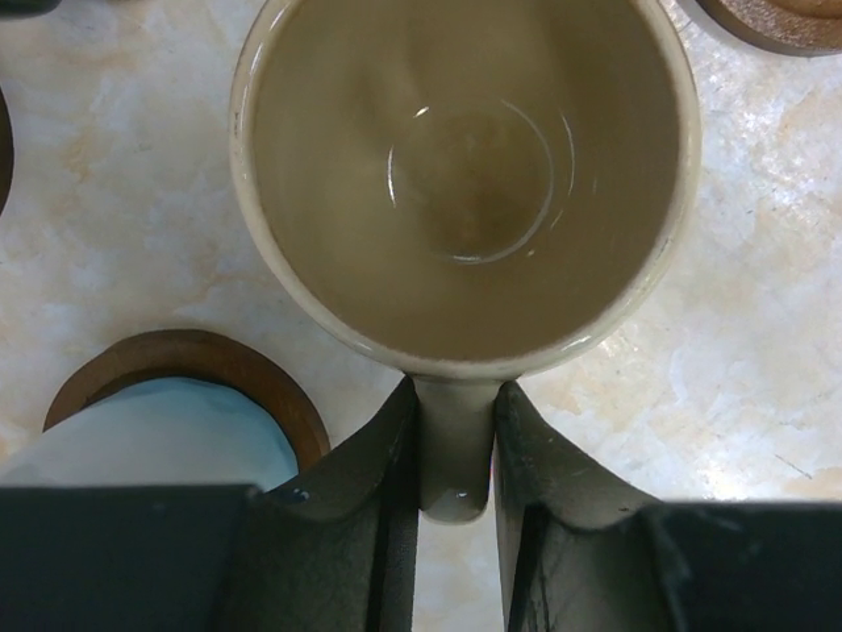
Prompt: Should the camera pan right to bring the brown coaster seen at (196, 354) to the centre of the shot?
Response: No

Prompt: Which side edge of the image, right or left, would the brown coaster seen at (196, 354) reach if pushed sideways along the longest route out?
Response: Right

